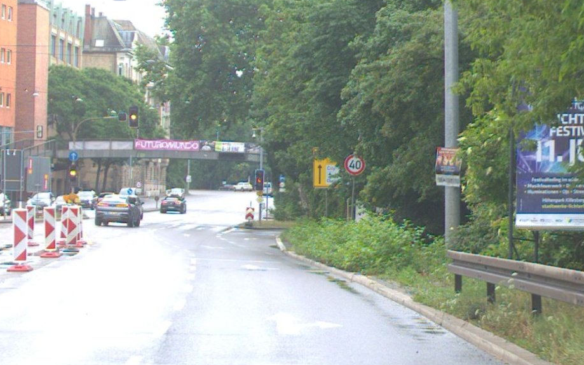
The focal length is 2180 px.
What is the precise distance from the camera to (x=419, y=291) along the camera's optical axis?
118 ft

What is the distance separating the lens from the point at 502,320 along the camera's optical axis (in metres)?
24.6

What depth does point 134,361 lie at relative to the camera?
19.4 meters

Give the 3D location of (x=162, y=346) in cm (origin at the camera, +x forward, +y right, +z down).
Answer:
(2125, -126, 159)

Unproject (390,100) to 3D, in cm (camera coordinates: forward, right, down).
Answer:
(5798, 263, -216)

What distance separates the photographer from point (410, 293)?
115ft

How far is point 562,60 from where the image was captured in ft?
76.9

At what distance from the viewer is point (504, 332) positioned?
23215 mm

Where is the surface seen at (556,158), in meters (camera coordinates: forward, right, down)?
(33.32, 4.05, -0.37)

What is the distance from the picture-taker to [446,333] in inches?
967

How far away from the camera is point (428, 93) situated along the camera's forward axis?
50916 millimetres

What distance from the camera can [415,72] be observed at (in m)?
51.3
